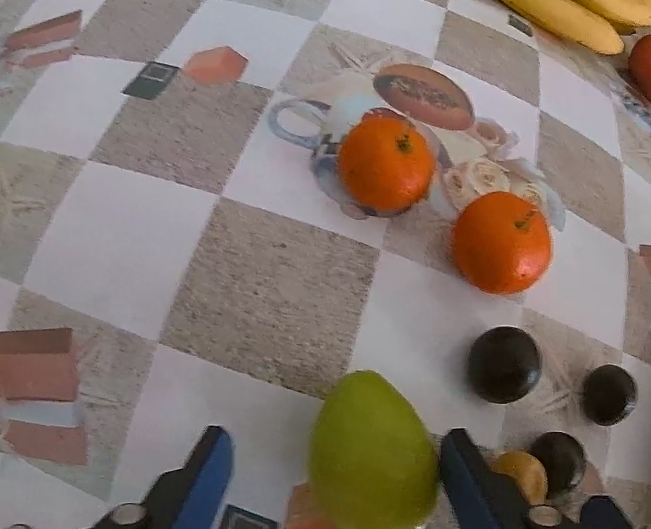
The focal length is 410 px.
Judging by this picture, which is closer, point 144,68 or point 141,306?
point 141,306

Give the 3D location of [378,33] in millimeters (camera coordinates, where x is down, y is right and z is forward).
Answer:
(-133, 29, 207)

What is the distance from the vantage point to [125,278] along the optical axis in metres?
0.142

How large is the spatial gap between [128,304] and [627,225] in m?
0.255

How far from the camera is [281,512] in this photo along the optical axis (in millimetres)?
121

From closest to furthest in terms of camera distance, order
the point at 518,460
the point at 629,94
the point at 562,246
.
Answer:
the point at 518,460 → the point at 562,246 → the point at 629,94

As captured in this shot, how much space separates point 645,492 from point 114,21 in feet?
1.287

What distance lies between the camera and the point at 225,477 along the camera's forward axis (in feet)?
0.323

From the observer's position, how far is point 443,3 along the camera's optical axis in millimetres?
231

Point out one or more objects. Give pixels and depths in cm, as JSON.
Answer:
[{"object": "green pear", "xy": [370, 460], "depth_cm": 10.1}]

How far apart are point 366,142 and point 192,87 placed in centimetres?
9.4

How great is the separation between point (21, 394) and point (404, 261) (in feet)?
0.527

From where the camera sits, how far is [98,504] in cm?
11.1

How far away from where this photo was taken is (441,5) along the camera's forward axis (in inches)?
9.02

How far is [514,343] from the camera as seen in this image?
131 mm

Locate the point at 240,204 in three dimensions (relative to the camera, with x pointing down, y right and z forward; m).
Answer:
(-0.024, -0.033, 0.159)

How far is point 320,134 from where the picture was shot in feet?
0.580

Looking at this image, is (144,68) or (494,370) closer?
(494,370)
